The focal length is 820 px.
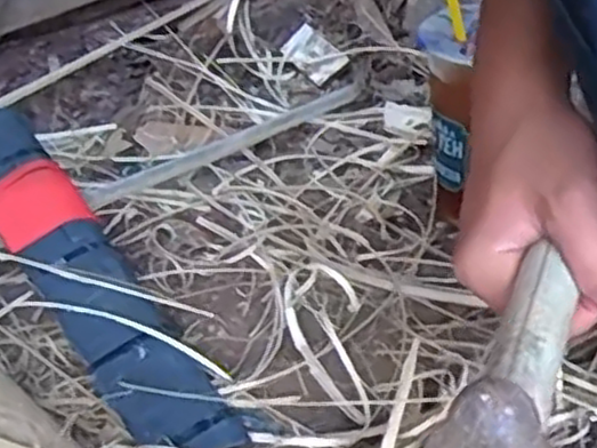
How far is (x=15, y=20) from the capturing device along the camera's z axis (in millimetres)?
717

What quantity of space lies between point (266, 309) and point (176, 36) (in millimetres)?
356

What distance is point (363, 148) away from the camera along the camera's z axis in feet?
2.304

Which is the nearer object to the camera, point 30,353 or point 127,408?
point 127,408

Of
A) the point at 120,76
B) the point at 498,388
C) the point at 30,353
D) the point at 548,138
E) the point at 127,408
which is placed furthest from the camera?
the point at 120,76

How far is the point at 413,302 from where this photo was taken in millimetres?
564

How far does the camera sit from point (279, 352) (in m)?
0.538

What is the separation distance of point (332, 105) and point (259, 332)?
0.894ft

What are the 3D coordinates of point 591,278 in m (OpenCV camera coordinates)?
(0.111, 0.021, 0.308)

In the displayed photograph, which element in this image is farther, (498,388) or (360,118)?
(360,118)

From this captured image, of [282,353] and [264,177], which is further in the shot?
[264,177]

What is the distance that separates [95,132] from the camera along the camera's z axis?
2.445 feet

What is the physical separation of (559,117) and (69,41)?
562 mm

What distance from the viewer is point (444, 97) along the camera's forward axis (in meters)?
0.575

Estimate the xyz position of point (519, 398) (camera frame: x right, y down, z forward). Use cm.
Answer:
(6.3, 5.0, 23.2)

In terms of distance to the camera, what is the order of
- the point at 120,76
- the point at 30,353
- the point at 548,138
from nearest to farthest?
the point at 548,138
the point at 30,353
the point at 120,76

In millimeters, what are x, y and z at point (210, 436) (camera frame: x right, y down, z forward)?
(-51, 123, 477)

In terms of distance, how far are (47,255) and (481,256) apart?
1.023 ft

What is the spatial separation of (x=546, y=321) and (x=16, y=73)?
1.997 ft

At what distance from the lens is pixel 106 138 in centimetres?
73.9

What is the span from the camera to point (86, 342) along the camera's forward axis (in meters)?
0.503

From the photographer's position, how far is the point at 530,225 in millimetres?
326

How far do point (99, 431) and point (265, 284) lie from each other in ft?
0.549
